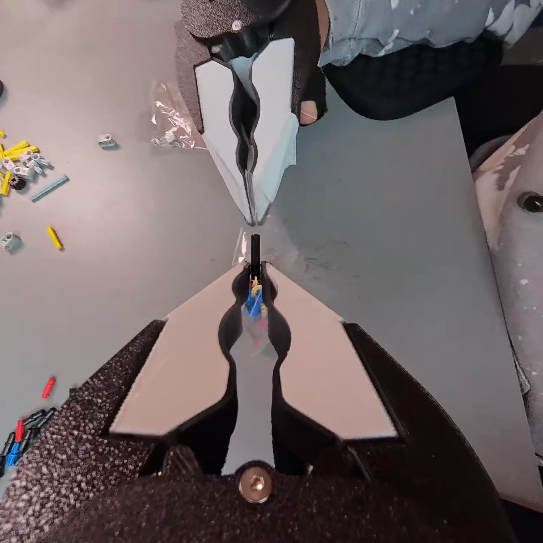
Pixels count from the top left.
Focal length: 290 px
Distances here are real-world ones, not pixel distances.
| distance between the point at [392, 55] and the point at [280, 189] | 0.172 m |
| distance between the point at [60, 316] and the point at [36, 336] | 0.024 m |
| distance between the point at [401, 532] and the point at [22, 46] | 0.496 m |
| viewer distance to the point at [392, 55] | 0.310 m |
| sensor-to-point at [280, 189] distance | 0.284 m |
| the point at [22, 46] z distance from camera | 0.328 m |
